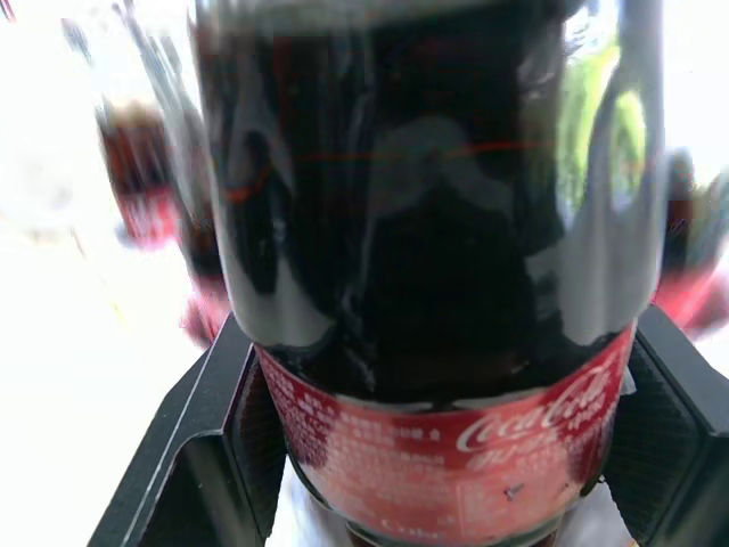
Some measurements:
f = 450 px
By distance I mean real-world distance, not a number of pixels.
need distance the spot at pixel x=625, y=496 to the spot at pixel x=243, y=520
5.6 cm
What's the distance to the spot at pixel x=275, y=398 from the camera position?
6.4 cm
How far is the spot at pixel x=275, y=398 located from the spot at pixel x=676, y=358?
5.8 cm
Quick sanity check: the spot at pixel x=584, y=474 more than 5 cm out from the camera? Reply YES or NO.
YES
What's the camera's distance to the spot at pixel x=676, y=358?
6.4 cm
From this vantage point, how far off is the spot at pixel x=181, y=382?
6.6 cm
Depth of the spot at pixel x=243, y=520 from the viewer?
6.4 cm
